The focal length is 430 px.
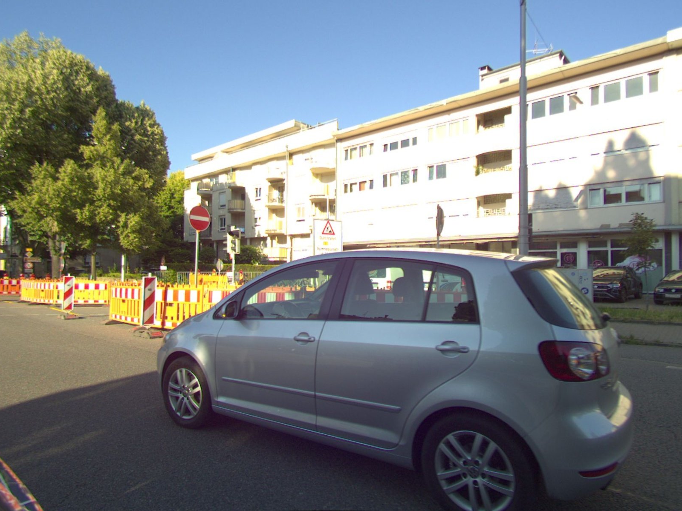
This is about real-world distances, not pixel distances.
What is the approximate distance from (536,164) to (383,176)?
38.4 ft

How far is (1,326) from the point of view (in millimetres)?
11033

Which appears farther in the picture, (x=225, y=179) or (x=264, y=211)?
(x=225, y=179)

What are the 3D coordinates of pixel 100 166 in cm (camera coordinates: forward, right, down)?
(2818, -1621, -585)

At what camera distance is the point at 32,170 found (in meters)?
28.4

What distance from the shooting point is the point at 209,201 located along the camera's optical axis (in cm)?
5198

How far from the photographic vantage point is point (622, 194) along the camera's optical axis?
23.3 m

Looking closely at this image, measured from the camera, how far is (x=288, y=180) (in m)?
40.8

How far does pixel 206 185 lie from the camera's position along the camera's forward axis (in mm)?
49545

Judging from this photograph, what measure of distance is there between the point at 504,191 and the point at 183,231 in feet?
146

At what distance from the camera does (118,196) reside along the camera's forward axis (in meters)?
27.5

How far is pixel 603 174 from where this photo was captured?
78.2ft

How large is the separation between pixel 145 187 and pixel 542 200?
29959 mm

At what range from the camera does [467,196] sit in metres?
29.0

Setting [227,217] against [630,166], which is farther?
[227,217]

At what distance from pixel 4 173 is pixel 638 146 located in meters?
39.5

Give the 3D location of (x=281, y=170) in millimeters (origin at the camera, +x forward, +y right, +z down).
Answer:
(43162, -6129, -8425)

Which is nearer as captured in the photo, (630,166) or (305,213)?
(630,166)

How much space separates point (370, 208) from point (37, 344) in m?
28.0

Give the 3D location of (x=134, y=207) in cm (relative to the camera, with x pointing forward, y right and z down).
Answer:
(2819, -1387, -314)

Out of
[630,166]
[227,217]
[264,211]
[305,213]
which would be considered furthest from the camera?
[227,217]

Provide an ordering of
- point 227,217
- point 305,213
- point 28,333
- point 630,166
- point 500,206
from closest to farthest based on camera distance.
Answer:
1. point 28,333
2. point 630,166
3. point 500,206
4. point 305,213
5. point 227,217

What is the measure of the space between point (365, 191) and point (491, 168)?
33.4 feet
